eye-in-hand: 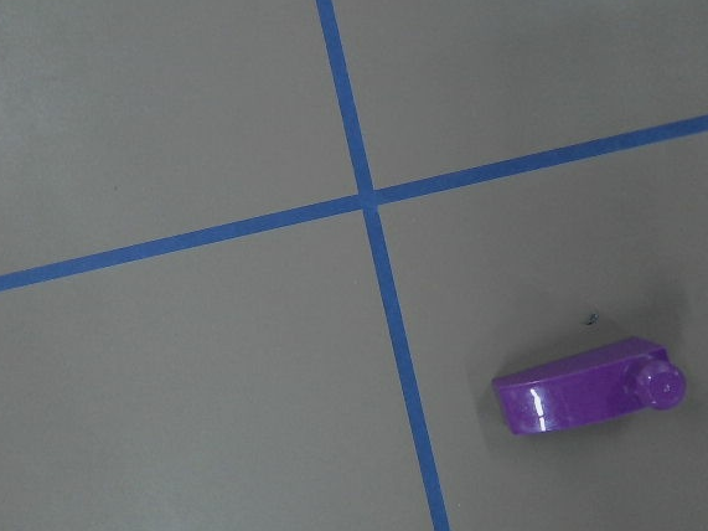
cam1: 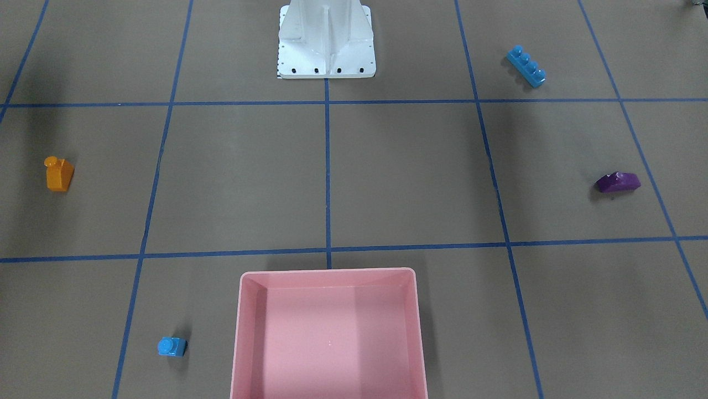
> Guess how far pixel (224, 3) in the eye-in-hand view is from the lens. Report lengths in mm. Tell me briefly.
Maybe 392 millimeters.
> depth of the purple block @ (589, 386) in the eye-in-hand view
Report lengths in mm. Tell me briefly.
Around 342 millimeters.
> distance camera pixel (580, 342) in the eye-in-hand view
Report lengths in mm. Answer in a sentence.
That's 378 millimeters.
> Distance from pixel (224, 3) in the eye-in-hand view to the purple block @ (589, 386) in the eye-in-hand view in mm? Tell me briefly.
~342 millimeters
